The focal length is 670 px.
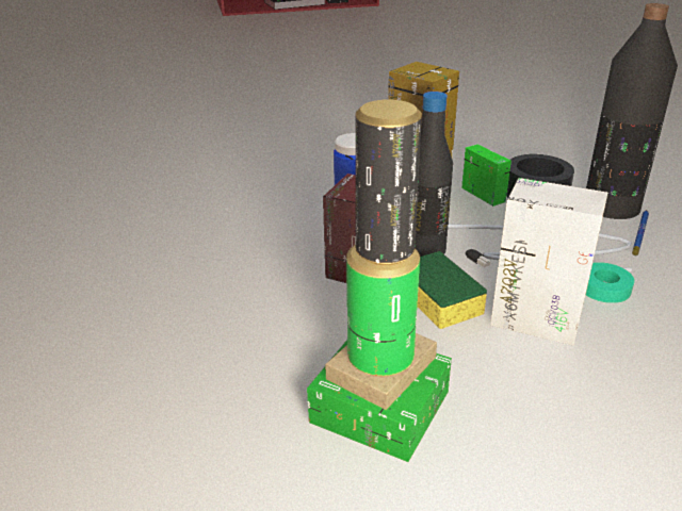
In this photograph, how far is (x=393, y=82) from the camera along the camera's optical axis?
39.05 inches

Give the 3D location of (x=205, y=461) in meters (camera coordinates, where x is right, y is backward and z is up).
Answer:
(-0.132, -0.646, -0.200)

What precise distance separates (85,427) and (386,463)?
1.020 ft

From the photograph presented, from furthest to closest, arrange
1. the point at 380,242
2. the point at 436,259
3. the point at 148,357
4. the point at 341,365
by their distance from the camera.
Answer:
the point at 436,259 → the point at 148,357 → the point at 341,365 → the point at 380,242

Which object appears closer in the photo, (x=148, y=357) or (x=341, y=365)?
(x=341, y=365)

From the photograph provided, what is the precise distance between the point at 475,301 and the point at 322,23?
5.246 ft

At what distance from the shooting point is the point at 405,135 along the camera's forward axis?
51.7cm

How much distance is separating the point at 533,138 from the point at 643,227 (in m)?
0.380

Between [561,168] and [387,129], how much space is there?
2.236 feet

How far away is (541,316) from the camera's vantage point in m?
0.782

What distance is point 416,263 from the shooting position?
23.18 inches

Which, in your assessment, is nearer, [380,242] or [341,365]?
[380,242]

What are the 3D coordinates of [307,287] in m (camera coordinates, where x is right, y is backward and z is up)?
(-0.045, -0.894, -0.044)

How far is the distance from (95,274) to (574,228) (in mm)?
635

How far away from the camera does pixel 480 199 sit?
1104 mm

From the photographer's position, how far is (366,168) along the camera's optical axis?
537 millimetres

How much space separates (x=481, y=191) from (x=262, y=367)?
1.710ft

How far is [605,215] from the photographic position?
1.044 metres

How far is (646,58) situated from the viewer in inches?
36.16

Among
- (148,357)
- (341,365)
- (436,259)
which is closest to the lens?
(341,365)

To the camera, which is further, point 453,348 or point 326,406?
point 453,348

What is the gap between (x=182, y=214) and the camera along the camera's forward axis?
1.075 meters

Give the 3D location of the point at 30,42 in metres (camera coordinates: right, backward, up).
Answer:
(-0.947, -2.027, 0.651)
